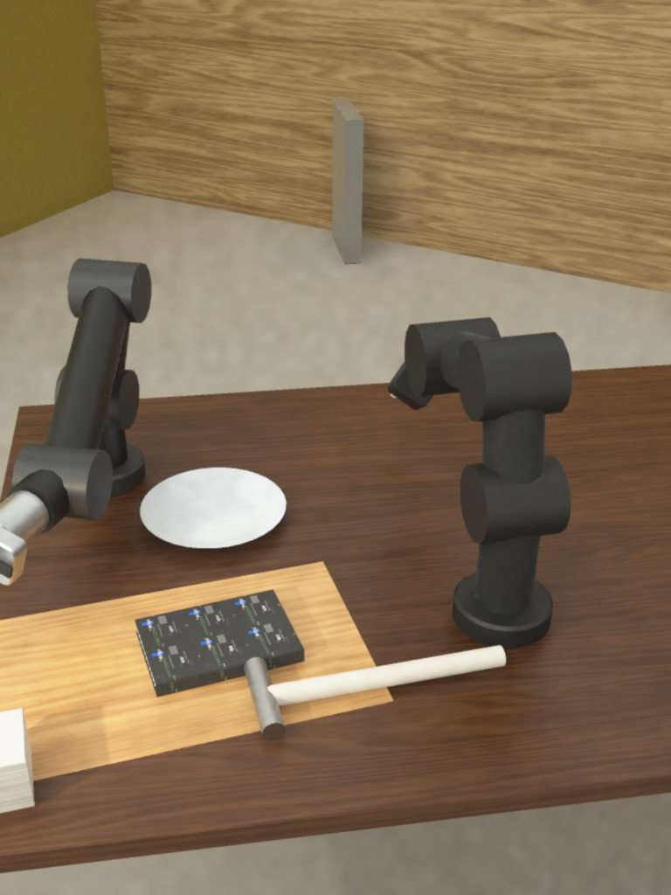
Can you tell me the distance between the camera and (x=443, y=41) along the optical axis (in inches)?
162.39

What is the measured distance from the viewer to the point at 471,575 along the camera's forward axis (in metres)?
1.41

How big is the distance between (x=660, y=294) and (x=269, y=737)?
3.34 metres

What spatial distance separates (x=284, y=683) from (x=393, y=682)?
0.420ft

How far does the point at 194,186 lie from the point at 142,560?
376.6 centimetres

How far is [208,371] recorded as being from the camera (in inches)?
139.45

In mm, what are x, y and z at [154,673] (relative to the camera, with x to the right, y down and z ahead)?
(-212, 264, 1265)

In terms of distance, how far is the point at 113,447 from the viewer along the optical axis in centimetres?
161.1

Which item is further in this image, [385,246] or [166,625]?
[385,246]

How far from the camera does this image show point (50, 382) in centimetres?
346.9

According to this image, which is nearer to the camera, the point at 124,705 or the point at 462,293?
the point at 124,705

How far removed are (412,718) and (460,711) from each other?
5.7 cm

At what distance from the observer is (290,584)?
1444 mm

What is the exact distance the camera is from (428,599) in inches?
55.91

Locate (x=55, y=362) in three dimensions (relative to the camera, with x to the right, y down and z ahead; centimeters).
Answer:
(-92.9, -28.3, 359.5)

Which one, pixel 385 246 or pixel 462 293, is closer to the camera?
pixel 462 293

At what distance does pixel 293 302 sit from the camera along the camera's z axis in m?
4.04

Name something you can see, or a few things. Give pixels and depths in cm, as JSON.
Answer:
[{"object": "plate", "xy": [212, 508], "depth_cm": 159.3}]
